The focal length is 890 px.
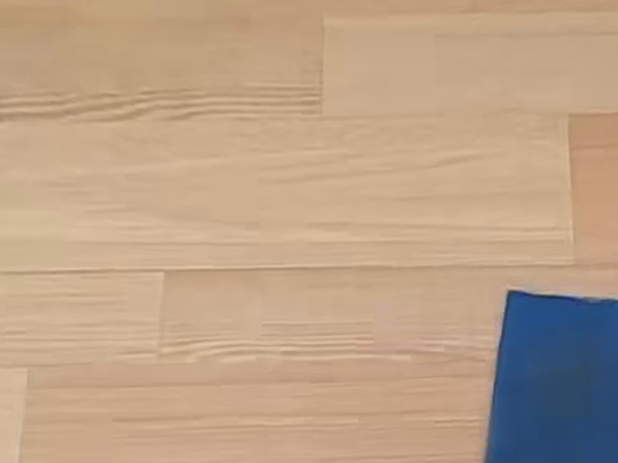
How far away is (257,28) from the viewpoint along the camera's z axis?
1.931ft

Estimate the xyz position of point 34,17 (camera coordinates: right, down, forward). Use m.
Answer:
(-0.174, -0.139, 0.609)

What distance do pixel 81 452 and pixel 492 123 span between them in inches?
12.33

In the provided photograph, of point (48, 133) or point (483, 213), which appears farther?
point (48, 133)

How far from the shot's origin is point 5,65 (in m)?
0.599

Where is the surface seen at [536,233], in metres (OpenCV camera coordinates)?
(0.137, 0.001, 0.521)

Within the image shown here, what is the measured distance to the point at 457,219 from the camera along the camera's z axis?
53.2 centimetres

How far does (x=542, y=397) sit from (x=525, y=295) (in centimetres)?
5.9

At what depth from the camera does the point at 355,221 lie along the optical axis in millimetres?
540

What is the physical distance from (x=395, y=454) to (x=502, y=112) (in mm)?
221

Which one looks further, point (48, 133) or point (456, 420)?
point (48, 133)

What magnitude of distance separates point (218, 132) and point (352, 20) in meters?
0.113

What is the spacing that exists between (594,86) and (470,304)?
16.7 cm

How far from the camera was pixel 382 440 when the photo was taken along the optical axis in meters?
0.505

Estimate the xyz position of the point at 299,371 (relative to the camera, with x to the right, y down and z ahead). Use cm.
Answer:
(-0.4, 8.2, 52.2)

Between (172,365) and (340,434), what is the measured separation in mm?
108

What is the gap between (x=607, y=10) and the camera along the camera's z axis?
569 millimetres

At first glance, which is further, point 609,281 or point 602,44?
point 602,44

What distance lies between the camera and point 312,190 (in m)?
0.549

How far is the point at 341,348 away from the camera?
52.2 cm

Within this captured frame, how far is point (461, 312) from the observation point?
51.4 centimetres
